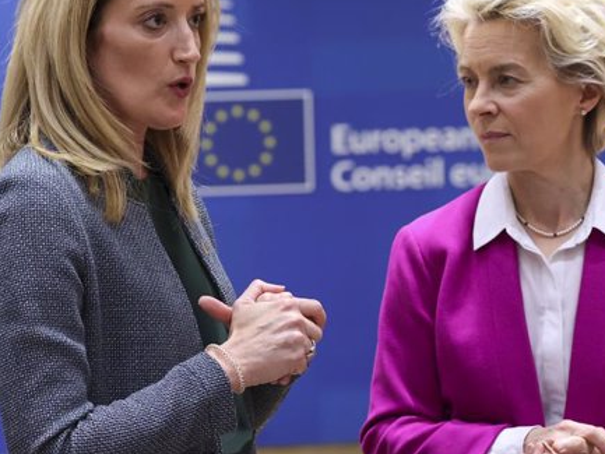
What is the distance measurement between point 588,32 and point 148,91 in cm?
99

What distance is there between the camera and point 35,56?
14.8 feet

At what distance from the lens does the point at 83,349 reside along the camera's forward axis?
4.15 m

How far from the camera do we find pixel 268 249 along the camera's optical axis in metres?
13.2

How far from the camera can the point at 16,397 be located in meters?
4.09

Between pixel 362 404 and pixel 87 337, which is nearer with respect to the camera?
pixel 87 337

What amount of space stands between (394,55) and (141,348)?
8879 millimetres

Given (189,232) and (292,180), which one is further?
(292,180)

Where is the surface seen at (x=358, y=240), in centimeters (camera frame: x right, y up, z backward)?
(27, -7, -1322)

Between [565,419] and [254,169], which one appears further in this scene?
[254,169]

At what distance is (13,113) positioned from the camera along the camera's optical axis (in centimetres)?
457

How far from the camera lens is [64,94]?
4479 mm

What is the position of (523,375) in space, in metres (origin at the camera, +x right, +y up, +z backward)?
(0.41, -0.28, -5.07)

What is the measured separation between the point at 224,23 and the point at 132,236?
8526 mm

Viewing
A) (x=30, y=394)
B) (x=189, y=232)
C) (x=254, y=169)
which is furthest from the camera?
(x=254, y=169)

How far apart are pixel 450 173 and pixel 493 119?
7.95m

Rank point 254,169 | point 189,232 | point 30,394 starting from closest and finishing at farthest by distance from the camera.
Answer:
1. point 30,394
2. point 189,232
3. point 254,169

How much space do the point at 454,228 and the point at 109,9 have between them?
1.06 meters

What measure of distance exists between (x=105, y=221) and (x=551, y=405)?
115 centimetres

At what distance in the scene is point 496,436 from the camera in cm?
500

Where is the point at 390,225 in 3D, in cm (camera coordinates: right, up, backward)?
(43, 1, -1326)

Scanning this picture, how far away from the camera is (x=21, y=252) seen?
163 inches

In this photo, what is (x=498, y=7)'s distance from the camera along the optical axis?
5200 mm
